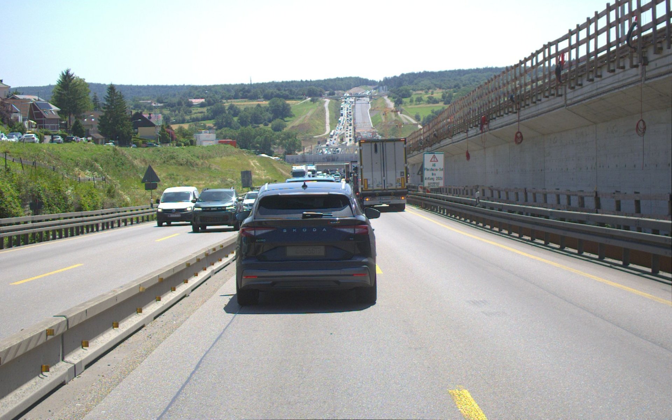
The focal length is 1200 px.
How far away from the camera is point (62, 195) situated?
164 ft

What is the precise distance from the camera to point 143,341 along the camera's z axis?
12291 mm

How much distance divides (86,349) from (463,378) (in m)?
3.25

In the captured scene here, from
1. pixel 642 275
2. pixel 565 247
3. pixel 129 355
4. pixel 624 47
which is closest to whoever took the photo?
pixel 129 355

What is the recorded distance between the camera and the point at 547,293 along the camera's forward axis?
55.7ft

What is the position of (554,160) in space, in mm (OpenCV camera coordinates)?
(9117, -1837, 49480)

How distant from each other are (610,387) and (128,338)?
4.92 meters

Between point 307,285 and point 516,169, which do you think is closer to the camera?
point 307,285

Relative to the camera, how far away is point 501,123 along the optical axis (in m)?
58.5

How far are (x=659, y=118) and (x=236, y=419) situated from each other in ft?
88.3

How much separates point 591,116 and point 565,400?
104ft

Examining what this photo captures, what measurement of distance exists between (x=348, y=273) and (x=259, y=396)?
5800 mm

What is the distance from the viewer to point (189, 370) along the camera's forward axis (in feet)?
33.3

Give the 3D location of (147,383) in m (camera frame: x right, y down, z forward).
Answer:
(-1.47, 1.39, 9.45)

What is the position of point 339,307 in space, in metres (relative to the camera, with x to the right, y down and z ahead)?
(0.08, 1.30, 15.39)

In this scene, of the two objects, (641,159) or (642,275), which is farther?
(641,159)

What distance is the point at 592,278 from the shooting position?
19558 mm

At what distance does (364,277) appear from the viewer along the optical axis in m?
14.4

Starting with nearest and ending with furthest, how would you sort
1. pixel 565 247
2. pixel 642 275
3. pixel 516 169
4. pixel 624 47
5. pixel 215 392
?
1. pixel 215 392
2. pixel 642 275
3. pixel 565 247
4. pixel 624 47
5. pixel 516 169

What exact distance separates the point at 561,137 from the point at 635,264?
2578 cm

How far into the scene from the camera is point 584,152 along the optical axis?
4326 cm

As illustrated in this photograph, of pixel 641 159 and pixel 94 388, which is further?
pixel 641 159

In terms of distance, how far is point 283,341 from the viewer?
12.1 meters
